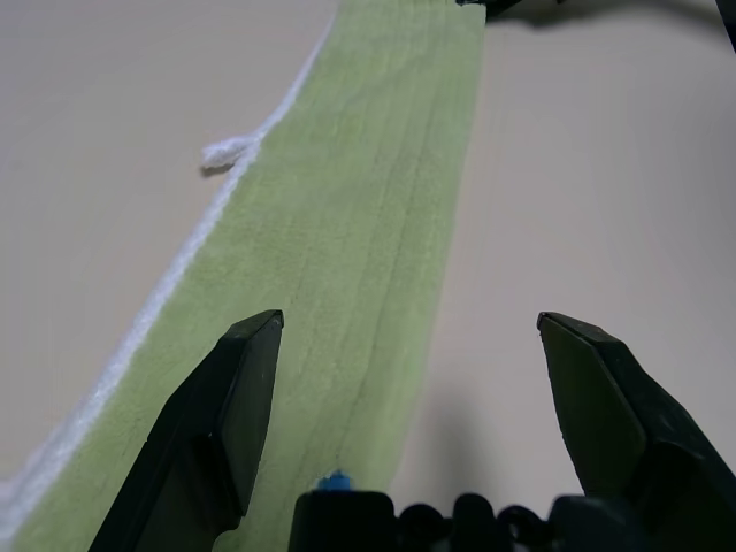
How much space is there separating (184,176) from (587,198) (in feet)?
0.757

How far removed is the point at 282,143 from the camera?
0.265 metres

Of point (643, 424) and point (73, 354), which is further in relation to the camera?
point (73, 354)

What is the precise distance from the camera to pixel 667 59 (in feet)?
1.135

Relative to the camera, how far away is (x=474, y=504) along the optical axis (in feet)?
0.208

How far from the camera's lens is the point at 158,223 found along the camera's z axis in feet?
0.788

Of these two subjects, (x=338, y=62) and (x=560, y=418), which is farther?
(x=338, y=62)

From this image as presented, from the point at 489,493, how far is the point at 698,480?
111 mm

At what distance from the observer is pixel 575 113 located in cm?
30.2

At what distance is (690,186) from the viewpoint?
0.262m

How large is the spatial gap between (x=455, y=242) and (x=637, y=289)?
9.1 centimetres

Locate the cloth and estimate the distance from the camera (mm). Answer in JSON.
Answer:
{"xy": [344, 231], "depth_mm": 226}

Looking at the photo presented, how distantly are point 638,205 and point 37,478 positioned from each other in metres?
0.309

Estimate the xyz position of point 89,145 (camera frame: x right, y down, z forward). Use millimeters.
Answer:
(-172, -84, 278)

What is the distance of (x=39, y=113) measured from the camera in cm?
29.7

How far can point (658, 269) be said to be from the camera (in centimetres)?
22.7

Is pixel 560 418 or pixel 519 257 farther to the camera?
pixel 519 257

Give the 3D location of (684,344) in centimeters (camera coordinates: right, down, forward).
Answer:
(14.4, 2.9, 20.3)
